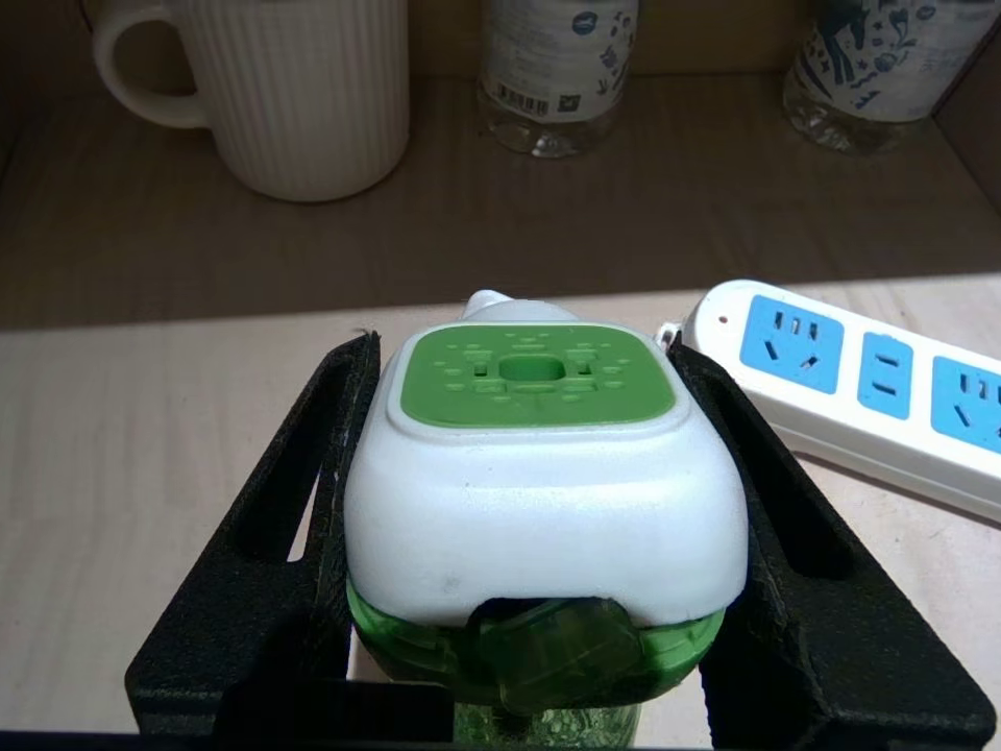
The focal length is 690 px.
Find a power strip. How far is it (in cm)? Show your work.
Location: (930, 407)
Edge pixels: (880, 481), (931, 339)
Size in pixels = √((931 - 880)² + (481 - 339)²) = 151 px
True size ≈ 5.4 cm
Distance from the camera = focal length × true size / size in pixels = 690 × 5.4 / 151 = 24.7 cm
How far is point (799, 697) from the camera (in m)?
0.066
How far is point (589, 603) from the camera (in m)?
0.073
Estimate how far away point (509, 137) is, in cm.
32.3
